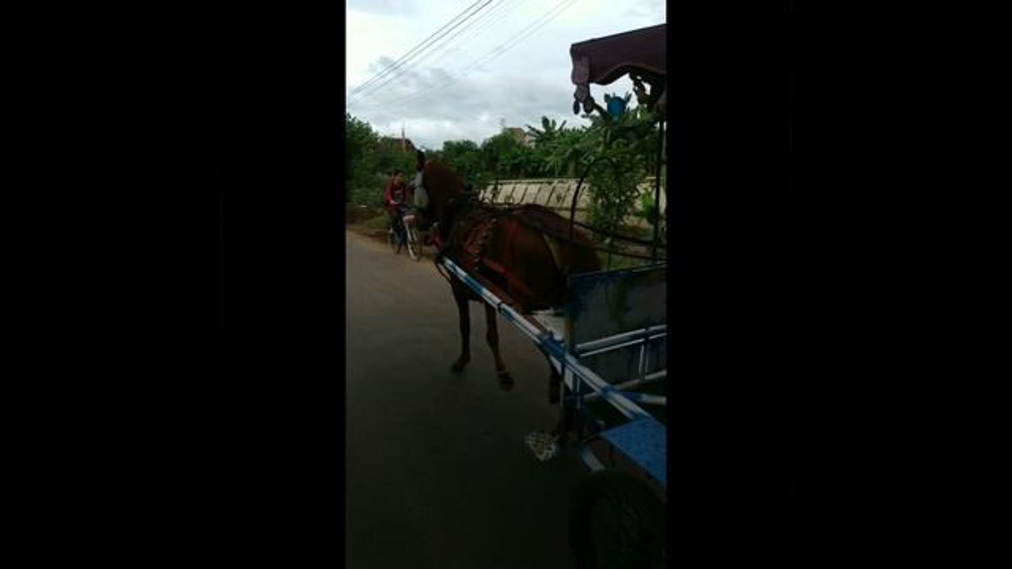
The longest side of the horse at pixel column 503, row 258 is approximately 1.9 metres.
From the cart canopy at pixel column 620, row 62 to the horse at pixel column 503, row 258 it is 1.5 metres.
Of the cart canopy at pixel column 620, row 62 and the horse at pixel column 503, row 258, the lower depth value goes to the cart canopy.
